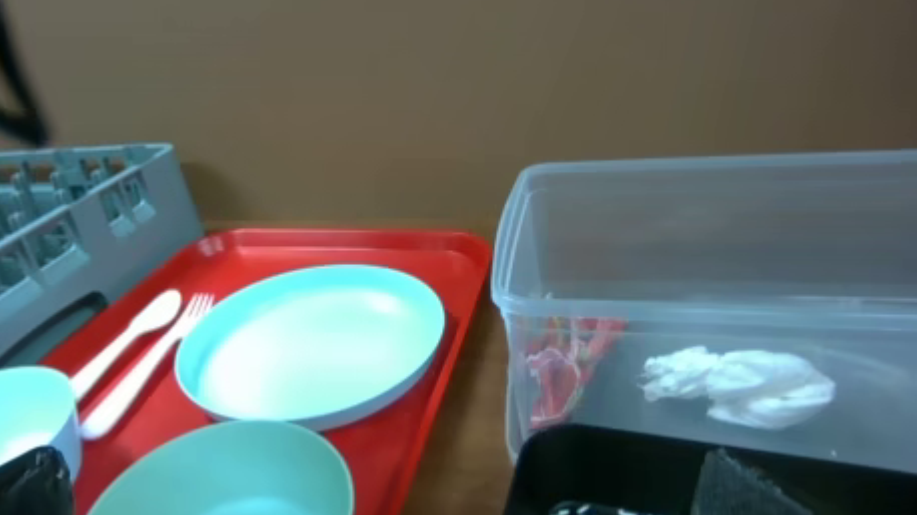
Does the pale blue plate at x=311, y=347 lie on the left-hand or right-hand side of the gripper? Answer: Left.
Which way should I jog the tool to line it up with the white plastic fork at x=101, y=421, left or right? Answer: Left.
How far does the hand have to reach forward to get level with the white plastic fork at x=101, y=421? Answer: 253 mm.
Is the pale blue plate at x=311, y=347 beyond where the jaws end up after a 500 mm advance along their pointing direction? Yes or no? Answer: No.
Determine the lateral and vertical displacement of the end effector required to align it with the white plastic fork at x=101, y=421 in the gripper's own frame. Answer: 180 mm left, then 202 mm down.
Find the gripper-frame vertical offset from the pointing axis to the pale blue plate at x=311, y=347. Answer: 186 mm down.
